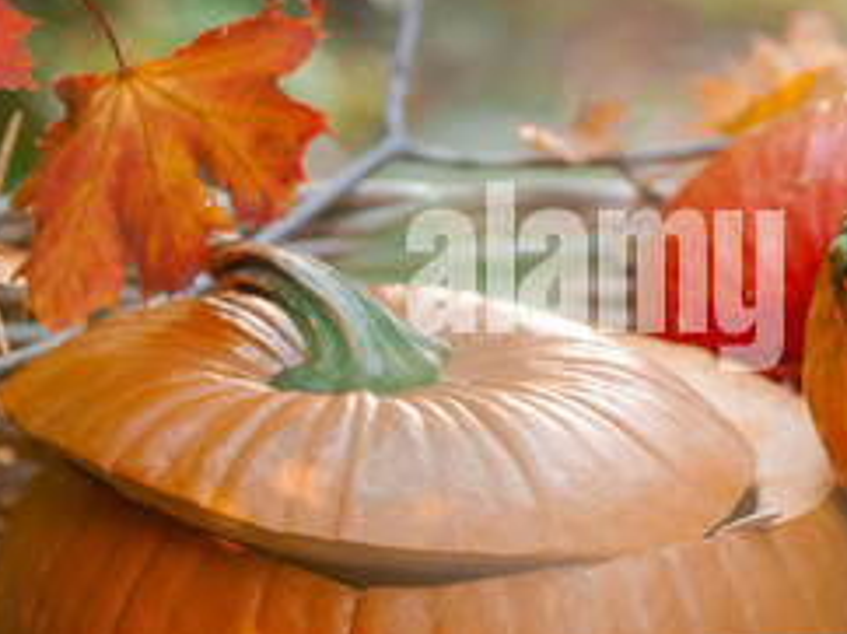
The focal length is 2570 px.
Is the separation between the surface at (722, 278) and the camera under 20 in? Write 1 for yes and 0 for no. 0
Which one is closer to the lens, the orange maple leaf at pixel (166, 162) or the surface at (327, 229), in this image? the orange maple leaf at pixel (166, 162)
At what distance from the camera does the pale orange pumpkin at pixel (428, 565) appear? approx. 26.0 in
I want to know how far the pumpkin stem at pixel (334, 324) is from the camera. approx. 28.4 in
